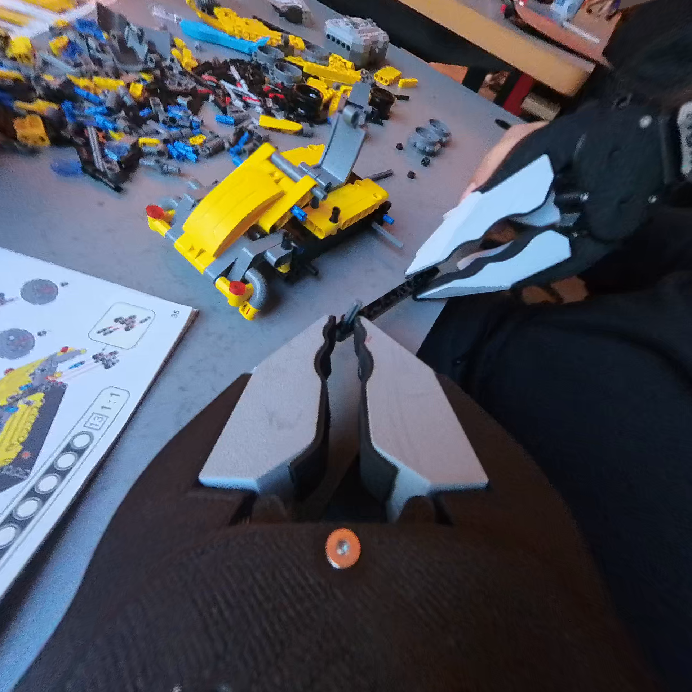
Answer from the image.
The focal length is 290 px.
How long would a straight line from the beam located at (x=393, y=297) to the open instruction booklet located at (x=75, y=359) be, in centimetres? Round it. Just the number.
16
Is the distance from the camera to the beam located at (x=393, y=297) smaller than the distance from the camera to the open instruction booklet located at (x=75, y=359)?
No
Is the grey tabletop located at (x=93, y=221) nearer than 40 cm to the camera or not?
Yes
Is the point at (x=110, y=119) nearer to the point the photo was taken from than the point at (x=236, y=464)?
No
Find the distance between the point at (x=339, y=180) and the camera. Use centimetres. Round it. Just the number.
20
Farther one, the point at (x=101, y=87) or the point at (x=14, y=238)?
point at (x=101, y=87)
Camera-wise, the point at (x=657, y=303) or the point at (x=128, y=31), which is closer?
point at (x=657, y=303)
